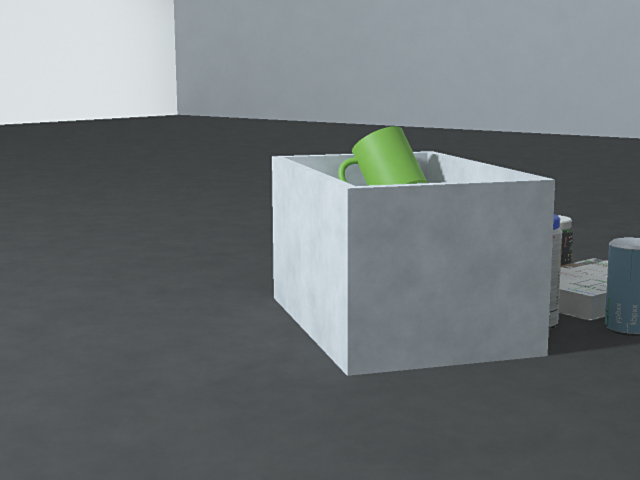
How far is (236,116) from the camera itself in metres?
6.238

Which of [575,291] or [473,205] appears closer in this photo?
[473,205]

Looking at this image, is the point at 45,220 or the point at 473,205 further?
the point at 45,220

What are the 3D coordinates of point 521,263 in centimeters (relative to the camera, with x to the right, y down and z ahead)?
(24.3, 2.8, 111.5)

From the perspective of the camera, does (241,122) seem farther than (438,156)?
Yes

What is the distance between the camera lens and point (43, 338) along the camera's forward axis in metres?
1.230

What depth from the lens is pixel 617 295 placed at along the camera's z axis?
1.229 m

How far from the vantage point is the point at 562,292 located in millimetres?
1337

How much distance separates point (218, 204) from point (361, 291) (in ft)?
4.507

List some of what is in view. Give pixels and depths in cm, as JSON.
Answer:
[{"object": "mug", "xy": [385, 159], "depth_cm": 133.6}]

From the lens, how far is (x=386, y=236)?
1061 mm

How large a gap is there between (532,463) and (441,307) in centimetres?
28.8

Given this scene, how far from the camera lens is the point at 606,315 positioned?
125.5cm

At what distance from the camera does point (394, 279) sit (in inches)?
42.24

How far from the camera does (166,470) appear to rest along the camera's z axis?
829 millimetres

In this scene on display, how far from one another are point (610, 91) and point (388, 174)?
346.2cm

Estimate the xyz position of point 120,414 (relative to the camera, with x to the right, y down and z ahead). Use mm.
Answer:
(-207, 181, 962)

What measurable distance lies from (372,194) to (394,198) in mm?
27
